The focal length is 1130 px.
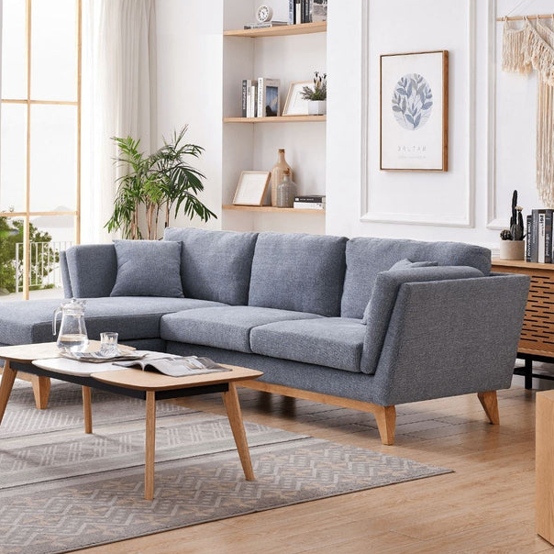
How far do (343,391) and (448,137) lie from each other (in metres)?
2.30

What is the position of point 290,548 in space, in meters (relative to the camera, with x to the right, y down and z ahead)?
(0.04, 0.83, 3.44)

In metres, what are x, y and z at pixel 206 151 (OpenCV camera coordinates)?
(-0.52, -0.93, 8.41)

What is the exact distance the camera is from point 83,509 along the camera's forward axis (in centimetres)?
380

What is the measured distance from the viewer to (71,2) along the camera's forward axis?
863 centimetres

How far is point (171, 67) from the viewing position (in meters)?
8.67

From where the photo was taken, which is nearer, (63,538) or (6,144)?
(63,538)

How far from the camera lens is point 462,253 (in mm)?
5429

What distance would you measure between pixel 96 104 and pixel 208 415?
378 centimetres

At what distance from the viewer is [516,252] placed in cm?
614

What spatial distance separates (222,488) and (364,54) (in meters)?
3.87

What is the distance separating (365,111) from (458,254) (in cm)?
207

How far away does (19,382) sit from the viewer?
20.6 ft

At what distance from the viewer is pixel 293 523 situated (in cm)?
371

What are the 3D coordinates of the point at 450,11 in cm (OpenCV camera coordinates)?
(102, -156, 670)

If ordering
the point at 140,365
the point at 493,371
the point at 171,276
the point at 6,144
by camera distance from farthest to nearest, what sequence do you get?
the point at 6,144 → the point at 171,276 → the point at 493,371 → the point at 140,365

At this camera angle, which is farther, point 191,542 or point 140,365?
point 140,365

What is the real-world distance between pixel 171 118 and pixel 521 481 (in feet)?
16.9

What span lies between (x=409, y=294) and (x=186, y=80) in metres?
4.22

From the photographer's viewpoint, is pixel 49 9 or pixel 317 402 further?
pixel 49 9

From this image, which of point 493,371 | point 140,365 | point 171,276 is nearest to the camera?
point 140,365

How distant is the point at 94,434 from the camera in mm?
4965

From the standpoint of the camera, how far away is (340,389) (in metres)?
5.06
